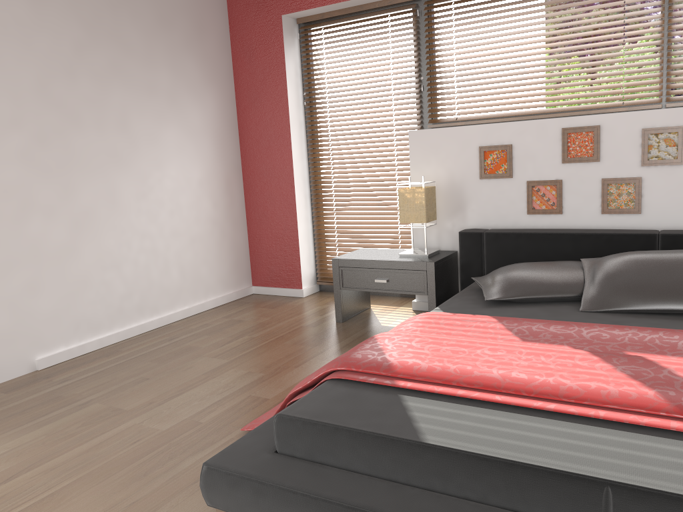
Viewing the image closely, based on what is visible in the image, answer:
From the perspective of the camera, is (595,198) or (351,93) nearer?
(595,198)

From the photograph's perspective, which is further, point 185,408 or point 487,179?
point 487,179

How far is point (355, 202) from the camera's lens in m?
4.52

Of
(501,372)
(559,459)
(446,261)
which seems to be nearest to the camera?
(559,459)

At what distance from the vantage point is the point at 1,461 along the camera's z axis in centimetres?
225

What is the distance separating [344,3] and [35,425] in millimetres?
3201

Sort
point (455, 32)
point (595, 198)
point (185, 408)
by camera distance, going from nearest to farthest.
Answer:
point (185, 408) → point (595, 198) → point (455, 32)

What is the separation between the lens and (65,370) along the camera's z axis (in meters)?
3.25

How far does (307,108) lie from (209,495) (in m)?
3.35

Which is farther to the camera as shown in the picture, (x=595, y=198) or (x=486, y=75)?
(x=486, y=75)

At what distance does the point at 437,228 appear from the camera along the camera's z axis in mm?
3862

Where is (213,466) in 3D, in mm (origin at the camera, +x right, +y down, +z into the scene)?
(-376, 616, 1732)

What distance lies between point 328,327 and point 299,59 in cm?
210

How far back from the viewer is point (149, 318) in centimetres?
396

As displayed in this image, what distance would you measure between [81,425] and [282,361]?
1.04m

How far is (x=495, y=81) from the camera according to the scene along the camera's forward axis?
12.4 ft

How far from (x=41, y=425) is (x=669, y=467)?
2.38 m

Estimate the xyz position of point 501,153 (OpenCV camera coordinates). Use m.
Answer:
(0.97, -0.62, 3.57)

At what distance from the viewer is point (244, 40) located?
4.49m

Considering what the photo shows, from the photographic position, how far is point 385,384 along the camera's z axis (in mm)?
1900

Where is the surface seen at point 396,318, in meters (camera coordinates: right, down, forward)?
(0.36, 0.41, 3.86)

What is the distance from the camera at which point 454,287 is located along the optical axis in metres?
3.74

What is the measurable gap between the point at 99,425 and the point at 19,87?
1.86 meters
